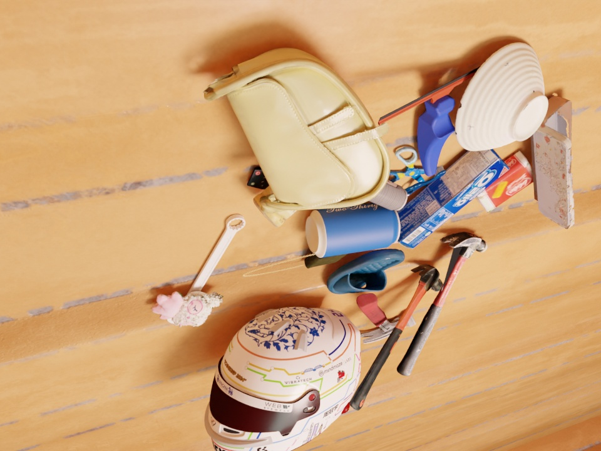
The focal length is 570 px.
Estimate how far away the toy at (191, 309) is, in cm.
97.5
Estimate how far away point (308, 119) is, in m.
0.686
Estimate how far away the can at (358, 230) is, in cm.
96.4
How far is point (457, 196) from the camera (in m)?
0.977
